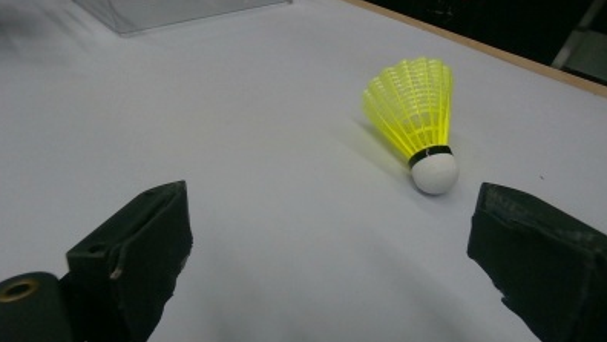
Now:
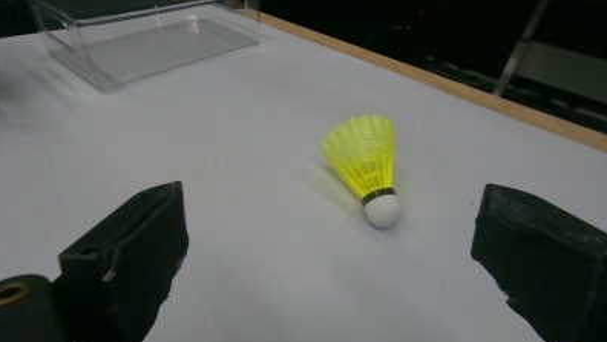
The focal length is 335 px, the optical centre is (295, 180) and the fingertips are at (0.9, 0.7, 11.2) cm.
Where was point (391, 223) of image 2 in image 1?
[443, 190]
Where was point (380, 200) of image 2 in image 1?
[433, 160]
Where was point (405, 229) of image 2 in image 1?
[459, 197]
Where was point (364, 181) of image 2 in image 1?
[413, 137]
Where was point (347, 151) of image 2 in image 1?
[395, 99]
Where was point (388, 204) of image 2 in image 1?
[442, 166]
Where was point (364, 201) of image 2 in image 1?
[411, 162]
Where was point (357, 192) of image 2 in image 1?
[404, 151]
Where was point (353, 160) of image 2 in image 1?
[402, 111]
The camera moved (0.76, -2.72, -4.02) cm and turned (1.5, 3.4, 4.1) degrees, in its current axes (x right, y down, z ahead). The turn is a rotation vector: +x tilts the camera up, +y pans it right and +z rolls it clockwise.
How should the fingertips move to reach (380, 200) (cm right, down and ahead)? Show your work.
In image 1: (433, 160)
Lens distortion: small
With the camera's turn undone = (433, 160) rotated by (-1.5, -3.4, -4.1) degrees = (409, 160)
Parallax in y = 160 - 200 = -40 px
Pixels from centre = 160 - 180 = -20 px
Depth = (focal length · move down - pixels from centre · move ahead) / parallax = (335 · (-2.72) - (-20) · (-4.02)) / (-40) = (-911.2 - 80.4) / (-40) = -991.6 / (-40) = 24.8 cm
Right of the camera = (x - centre x) · depth / focal length = (380 - 295) · 24.8 / 335 = 6.3 cm
Down from the camera = (y - centre y) · depth / focal length = (200 - 180) · 24.8 / 335 = 1.5 cm
From the fingertips = (right, down, depth) - fingertips = (6.3, 1.5, 24.8) - (0.9, 0.7, 11.2) = (5.4, 0.8, 13.6) cm
Between the fingers? no
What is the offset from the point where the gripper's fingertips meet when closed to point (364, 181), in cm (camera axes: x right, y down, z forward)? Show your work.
In image 1: (413, 137)
Lens distortion: small
With the camera's turn undone = (413, 137) rotated by (-1.5, -3.4, -4.1) degrees = (388, 139)
Parallax in y = 139 - 181 = -42 px
Pixels from centre = 139 - 180 = -41 px
Depth = (focal length · move down - pixels from centre · move ahead) / parallax = (335 · (-2.72) - (-41) · (-4.02)) / (-42) = (-911.2 - 164.82) / (-42) = -1076.02 / (-42) = 25.6 cm
Right of the camera = (x - centre x) · depth / focal length = (364 - 295) · 25.6 / 335 = 5.3 cm
Down from the camera = (y - centre y) · depth / focal length = (181 - 180) · 25.6 / 335 = 0.1 cm
From the fingertips = (right, down, depth) - fingertips = (5.3, 0.1, 25.6) - (0.9, 0.7, 11.2) = (4.4, -0.6, 14.4) cm
Between the fingers? no
